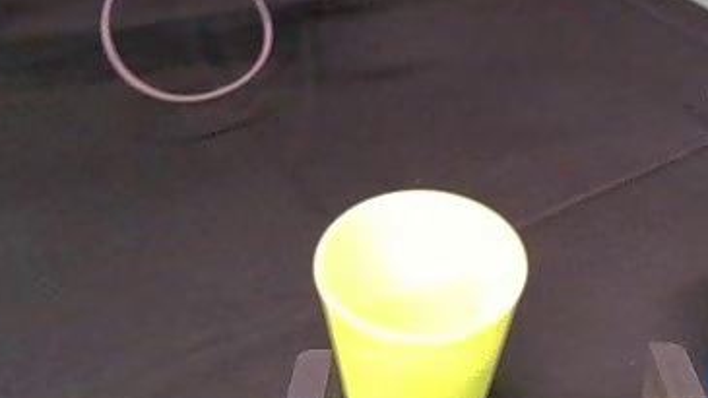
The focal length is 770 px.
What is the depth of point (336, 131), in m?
0.426
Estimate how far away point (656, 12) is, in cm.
56.6
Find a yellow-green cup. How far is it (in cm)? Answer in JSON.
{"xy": [419, 270], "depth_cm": 26.4}
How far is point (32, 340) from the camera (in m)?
0.300
